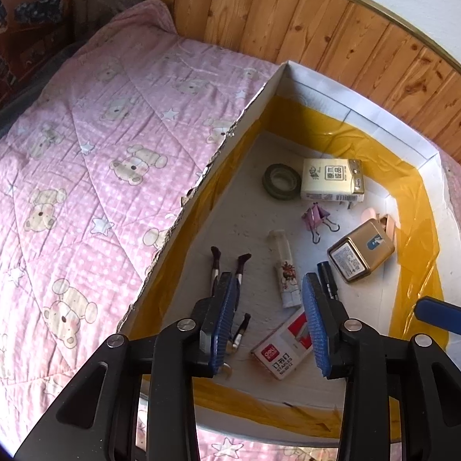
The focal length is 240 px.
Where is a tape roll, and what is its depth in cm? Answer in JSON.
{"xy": [281, 181], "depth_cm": 28.7}
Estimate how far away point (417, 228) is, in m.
0.249
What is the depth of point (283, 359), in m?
0.182
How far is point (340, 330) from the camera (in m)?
0.074
